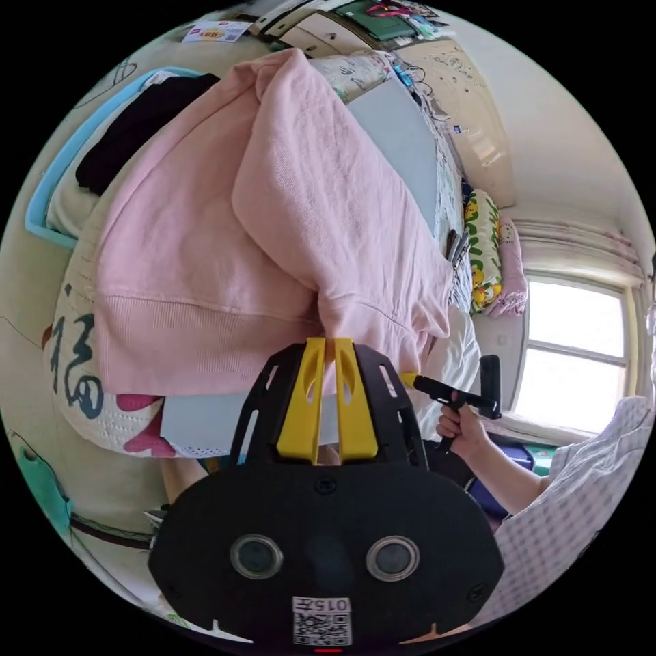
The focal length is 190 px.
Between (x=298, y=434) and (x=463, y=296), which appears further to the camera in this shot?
(x=463, y=296)

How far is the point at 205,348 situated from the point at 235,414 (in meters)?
0.073

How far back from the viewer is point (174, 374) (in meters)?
0.123

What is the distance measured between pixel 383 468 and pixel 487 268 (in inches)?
60.27

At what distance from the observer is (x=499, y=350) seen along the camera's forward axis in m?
1.343

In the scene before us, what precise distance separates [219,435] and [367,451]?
0.165 m

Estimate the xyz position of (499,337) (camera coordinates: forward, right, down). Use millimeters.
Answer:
(1366, 1568, 29)

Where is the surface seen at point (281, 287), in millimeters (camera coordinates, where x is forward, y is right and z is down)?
(158, -42, -40)

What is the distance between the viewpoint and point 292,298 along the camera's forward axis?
0.165 meters

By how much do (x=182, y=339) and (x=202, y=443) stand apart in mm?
104

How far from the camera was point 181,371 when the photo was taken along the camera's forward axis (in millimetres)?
127

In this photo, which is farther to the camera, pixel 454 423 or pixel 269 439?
pixel 454 423

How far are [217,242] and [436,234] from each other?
71.9 centimetres

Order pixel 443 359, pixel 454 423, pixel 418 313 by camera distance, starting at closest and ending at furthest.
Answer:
pixel 454 423 → pixel 418 313 → pixel 443 359

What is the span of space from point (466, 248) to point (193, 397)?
1.010 meters

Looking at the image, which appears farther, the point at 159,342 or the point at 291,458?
the point at 159,342

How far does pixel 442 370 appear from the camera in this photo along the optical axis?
0.485 m

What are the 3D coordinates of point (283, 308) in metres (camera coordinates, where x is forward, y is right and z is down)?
(0.162, -0.042, -0.022)

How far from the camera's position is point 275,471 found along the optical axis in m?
0.048

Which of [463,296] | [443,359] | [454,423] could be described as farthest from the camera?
[463,296]

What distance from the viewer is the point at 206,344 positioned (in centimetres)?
13.6

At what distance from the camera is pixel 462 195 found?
118.6cm

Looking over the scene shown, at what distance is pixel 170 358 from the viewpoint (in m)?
0.119
